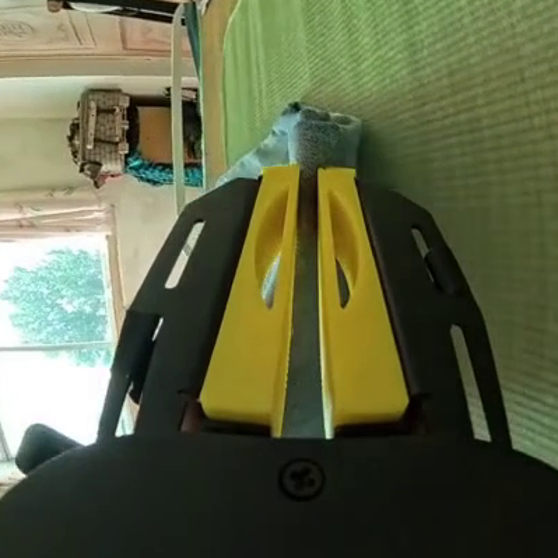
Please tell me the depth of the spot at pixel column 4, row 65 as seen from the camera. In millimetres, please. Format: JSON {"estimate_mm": 1996}
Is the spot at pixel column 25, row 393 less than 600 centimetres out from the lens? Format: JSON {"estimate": true}
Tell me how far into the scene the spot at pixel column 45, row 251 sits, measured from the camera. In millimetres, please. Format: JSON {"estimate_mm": 3637}
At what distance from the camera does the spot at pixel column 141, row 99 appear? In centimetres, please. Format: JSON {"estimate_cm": 285.2}
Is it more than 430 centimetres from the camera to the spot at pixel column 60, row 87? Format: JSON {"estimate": false}
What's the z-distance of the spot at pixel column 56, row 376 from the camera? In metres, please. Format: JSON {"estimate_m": 3.989}
